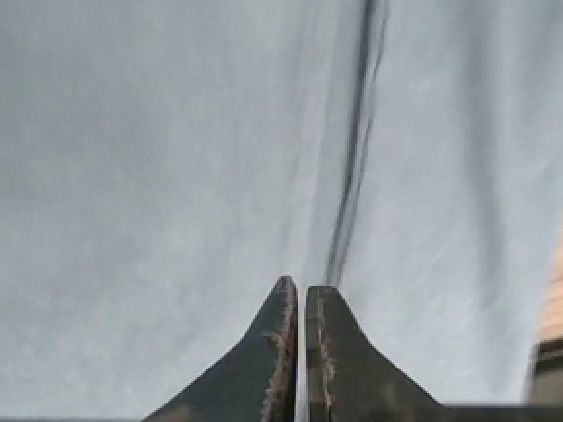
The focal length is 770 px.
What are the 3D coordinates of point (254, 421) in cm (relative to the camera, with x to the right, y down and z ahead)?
(-0.3, 2.3, 8.3)

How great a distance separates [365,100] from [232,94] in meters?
0.047

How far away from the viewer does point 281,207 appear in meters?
0.263

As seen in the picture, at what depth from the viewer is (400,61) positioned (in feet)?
0.861

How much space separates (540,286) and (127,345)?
185 mm

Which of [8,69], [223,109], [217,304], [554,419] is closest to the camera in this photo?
[554,419]

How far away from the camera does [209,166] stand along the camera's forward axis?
247 millimetres

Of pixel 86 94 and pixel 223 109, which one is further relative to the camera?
pixel 223 109

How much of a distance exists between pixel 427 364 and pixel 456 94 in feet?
0.382

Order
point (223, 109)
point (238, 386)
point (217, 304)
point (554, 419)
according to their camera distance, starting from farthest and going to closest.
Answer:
1. point (217, 304)
2. point (223, 109)
3. point (238, 386)
4. point (554, 419)

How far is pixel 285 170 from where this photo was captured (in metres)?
0.259

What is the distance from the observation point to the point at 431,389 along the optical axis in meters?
0.327

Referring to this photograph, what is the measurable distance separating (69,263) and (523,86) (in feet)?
0.588

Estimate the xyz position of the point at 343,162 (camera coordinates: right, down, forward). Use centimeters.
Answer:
(2.2, -1.7, 26.8)

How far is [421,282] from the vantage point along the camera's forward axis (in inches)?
11.96

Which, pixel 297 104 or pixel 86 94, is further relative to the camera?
pixel 297 104

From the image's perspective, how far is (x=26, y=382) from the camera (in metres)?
0.245

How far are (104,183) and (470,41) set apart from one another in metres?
0.138

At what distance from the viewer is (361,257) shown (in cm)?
28.5

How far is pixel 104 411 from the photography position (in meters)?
0.261

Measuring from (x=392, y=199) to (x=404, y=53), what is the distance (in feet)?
0.178

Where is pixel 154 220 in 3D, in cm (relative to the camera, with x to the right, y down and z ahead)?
(-4.0, 0.3, 24.5)

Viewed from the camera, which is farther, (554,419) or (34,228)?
(34,228)
